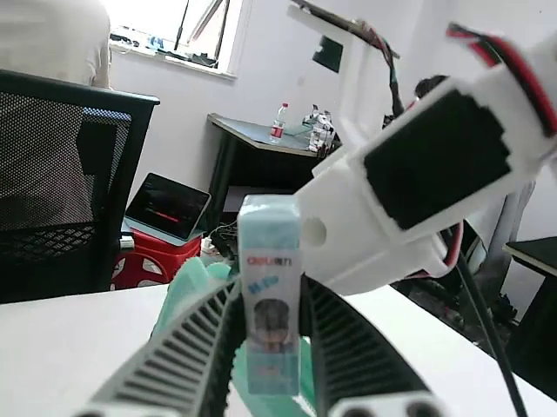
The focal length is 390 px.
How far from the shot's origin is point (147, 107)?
620 mm

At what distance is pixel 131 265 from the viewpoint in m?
1.24

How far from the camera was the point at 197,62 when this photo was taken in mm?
2077

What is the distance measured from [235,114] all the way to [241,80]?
18.7 centimetres

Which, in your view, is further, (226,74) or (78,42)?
(226,74)

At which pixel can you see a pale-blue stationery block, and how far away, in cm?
[271,252], 11.3 cm

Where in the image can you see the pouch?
[188, 287]

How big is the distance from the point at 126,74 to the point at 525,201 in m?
1.94

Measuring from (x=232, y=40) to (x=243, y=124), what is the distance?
44.3 centimetres

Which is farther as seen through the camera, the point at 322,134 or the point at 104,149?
the point at 322,134

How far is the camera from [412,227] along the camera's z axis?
0.12m

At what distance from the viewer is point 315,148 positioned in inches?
84.89

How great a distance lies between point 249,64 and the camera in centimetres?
217.7

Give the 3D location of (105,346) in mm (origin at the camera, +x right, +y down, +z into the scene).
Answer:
(-175, 139, 399)

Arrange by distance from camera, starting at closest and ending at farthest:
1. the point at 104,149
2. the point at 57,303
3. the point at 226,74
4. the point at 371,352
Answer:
the point at 371,352
the point at 57,303
the point at 104,149
the point at 226,74

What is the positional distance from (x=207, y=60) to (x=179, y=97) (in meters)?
0.26

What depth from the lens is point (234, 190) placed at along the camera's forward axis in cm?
216.3

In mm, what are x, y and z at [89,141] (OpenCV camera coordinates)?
(-303, -108, 630)

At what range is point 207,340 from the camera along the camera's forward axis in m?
0.10
